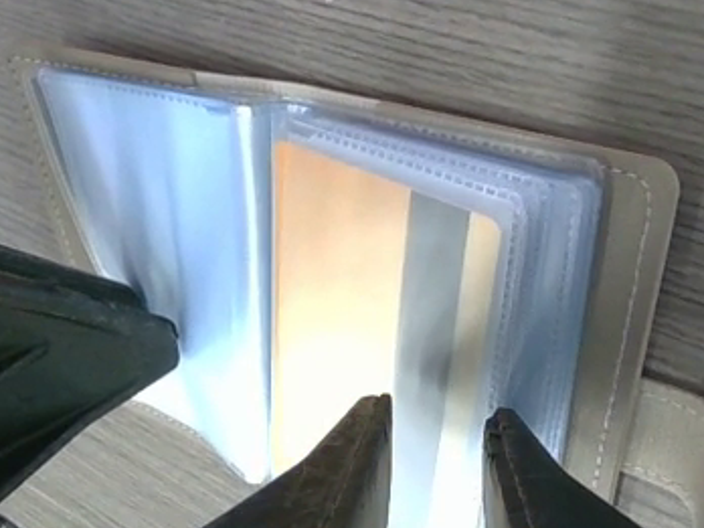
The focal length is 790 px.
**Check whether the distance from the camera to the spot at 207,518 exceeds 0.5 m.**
nope

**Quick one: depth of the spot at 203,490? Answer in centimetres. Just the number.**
23.8

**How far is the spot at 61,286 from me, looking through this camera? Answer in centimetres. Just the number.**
19.1

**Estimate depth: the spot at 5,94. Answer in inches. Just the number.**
8.9

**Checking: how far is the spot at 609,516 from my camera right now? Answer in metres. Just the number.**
0.087

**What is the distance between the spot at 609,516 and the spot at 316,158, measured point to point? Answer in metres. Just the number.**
0.091

